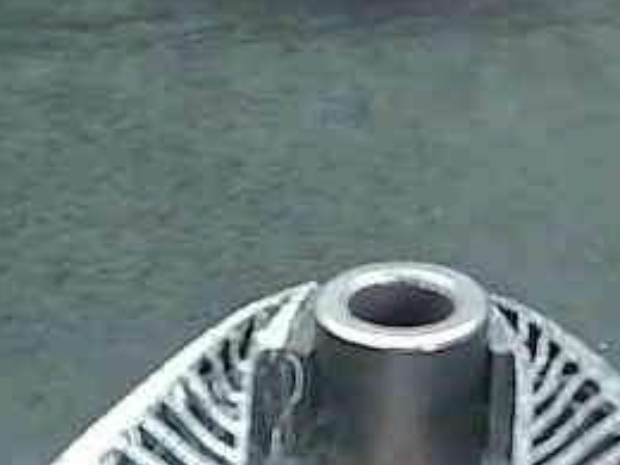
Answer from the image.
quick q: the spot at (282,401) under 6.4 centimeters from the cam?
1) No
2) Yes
1)
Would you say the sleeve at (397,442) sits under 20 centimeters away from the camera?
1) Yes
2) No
1)
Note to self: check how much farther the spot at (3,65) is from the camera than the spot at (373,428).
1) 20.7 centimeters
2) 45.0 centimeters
1)
